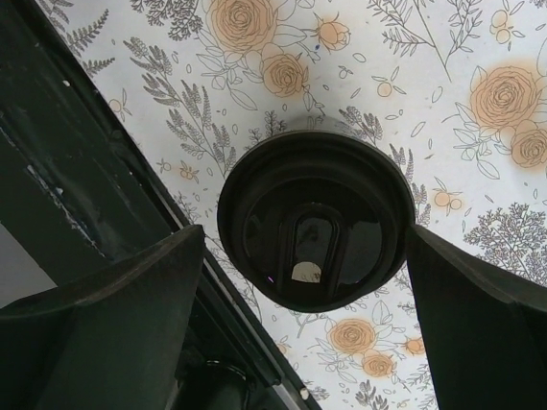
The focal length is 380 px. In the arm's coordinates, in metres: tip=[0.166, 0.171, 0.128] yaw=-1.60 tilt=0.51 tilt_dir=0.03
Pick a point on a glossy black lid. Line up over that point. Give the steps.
Glossy black lid: at (317, 207)
Spot straight below the gripper: (304, 224)
Error right in the image: about 0.006 m
Error up in the image: about 0.007 m
Image right, in the arm's axes = (cos(yaw), sin(yaw)) = (cos(-1.60), sin(-1.60)) = (-0.029, -1.000)
Image up, in the arm's axes = (-sin(yaw), cos(yaw)) = (1.000, -0.029)
Move = error right * image right + error up * image up = 0.006 * (-0.029, -1.000) + 0.007 * (1.000, -0.029) = (0.007, -0.006) m
New position = tip + move = (0.166, 0.171) + (0.007, -0.006) = (0.173, 0.165) m
Length of the move = sqrt(0.007^2 + (-0.006)^2) = 0.009 m
Already lined up (within 0.02 m)? 0.009 < 0.02, so yes
